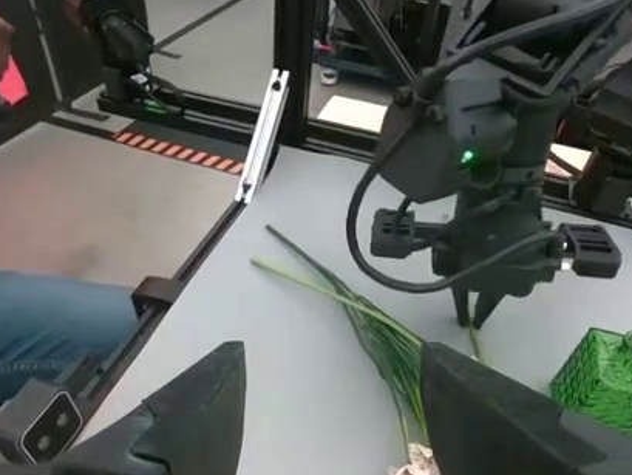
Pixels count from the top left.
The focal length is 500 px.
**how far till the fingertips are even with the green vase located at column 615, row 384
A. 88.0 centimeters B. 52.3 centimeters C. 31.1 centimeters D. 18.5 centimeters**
D

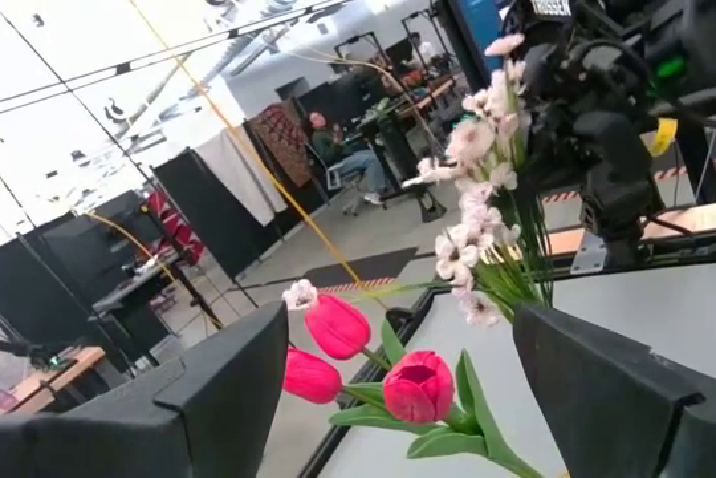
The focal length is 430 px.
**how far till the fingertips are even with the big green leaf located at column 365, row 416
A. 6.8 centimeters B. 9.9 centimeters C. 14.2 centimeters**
C

